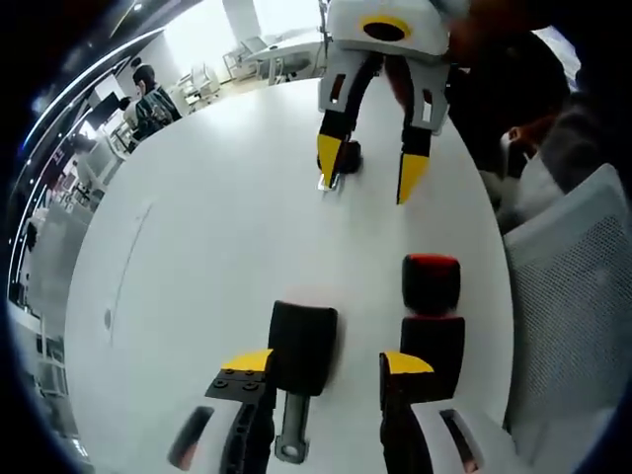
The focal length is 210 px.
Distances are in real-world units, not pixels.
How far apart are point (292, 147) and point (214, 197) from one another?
13.7cm

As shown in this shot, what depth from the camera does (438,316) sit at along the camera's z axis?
0.519ft

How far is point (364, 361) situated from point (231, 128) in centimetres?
46.6

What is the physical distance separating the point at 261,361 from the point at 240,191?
236mm

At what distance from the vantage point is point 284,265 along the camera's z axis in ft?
0.680

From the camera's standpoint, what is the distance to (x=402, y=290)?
18.1 cm

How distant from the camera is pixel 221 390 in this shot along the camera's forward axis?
0.199 feet

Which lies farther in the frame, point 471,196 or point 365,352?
point 471,196

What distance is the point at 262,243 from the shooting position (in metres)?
0.221

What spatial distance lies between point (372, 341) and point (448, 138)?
320 millimetres

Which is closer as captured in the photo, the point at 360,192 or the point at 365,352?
the point at 365,352

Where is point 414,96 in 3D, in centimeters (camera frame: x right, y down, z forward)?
(6.6, -11.6, 11.4)

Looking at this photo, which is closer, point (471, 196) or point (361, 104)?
point (471, 196)

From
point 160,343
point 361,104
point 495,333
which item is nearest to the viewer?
point 495,333

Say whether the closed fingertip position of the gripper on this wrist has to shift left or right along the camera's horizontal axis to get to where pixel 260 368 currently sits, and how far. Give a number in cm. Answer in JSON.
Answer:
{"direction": "left", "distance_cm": 3.4}

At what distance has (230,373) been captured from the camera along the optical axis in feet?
0.245

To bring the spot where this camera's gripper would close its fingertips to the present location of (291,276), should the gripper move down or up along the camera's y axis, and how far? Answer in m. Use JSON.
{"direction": "up", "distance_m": 0.035}

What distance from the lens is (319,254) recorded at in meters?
0.207

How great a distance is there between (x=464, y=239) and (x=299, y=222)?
18.4cm

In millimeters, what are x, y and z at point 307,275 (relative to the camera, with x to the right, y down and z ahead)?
(-17, 22, 200)

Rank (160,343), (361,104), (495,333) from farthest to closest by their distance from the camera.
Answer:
1. (361,104)
2. (160,343)
3. (495,333)

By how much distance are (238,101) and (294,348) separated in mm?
614

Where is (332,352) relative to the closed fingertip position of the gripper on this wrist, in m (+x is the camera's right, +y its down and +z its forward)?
(0.002, 0.026, 0.046)

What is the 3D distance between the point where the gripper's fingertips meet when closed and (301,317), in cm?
4.7

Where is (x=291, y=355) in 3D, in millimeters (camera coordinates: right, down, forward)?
(-26, 80, 146)

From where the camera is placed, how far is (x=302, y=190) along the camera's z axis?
0.245m

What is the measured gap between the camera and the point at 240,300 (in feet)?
0.649
